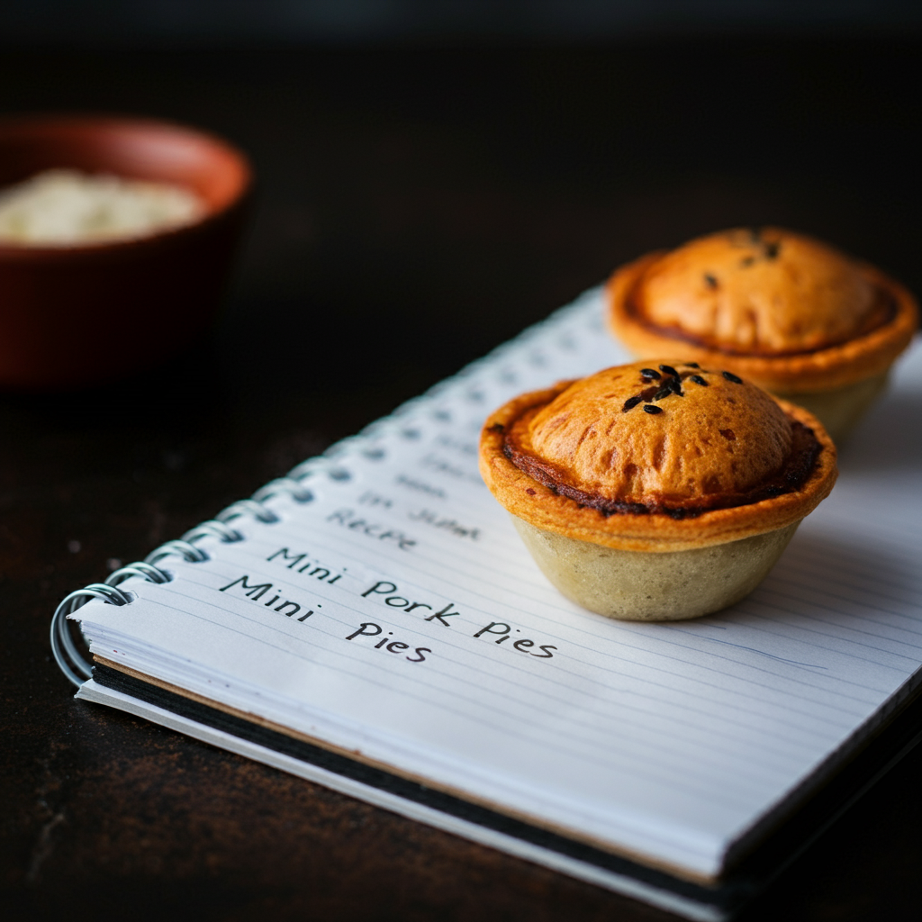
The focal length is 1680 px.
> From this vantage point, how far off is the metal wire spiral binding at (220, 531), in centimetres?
33.7 centimetres or so.
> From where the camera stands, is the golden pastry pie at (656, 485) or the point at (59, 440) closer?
Pretty sure it's the golden pastry pie at (656, 485).
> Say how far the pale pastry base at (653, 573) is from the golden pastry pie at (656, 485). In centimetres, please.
Looks like 1.6 centimetres.
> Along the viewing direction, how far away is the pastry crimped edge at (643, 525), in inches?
The pastry crimped edge at (643, 525) sits about 11.8 inches away.
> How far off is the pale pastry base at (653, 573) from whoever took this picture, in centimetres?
Approximately 30.8 centimetres.
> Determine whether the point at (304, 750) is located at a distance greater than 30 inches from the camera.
no
